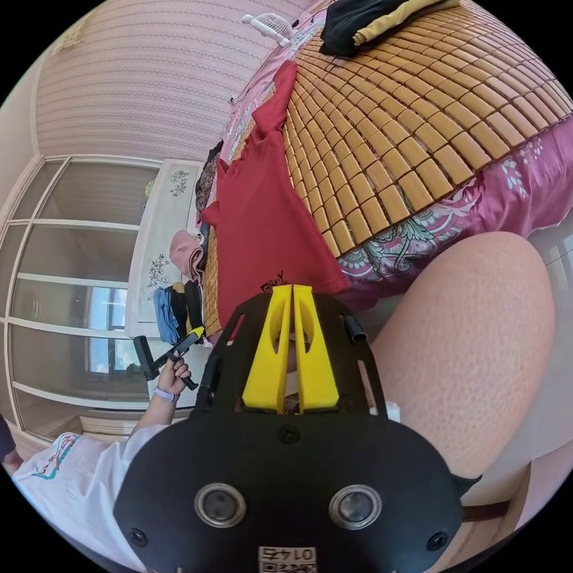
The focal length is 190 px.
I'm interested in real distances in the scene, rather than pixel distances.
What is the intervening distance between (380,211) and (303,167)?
0.178 metres

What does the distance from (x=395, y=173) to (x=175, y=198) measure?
1926 millimetres

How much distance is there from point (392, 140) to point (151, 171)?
99.06 inches

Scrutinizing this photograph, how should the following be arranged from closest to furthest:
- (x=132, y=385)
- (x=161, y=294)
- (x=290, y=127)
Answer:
1. (x=290, y=127)
2. (x=161, y=294)
3. (x=132, y=385)

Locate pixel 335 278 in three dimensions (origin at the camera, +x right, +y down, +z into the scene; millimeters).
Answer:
(55, -9, 206)

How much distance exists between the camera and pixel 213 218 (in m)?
0.679

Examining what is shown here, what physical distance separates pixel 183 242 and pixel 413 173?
1.092 metres

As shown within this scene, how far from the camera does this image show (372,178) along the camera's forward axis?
17.2 cm

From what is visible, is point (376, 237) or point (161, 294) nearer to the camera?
point (376, 237)

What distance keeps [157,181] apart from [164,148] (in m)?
0.430

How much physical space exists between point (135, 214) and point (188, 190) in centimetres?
60.7

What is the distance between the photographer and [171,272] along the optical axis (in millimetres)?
1302

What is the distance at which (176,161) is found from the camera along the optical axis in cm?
162.8

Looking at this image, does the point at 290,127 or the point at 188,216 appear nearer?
the point at 290,127

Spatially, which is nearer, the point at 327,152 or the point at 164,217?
the point at 327,152

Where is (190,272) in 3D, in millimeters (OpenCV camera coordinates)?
(-527, -76, 960)

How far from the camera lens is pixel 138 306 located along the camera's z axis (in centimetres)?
113.4

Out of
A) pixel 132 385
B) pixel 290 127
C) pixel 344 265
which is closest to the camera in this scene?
pixel 344 265

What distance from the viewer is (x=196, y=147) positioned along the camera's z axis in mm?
1589

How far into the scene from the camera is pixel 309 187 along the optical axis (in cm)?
26.4

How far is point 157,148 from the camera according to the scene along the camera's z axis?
143.7 centimetres

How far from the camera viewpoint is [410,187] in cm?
13.9

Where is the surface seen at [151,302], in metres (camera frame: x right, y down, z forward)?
(-0.991, 0.120, 1.181)
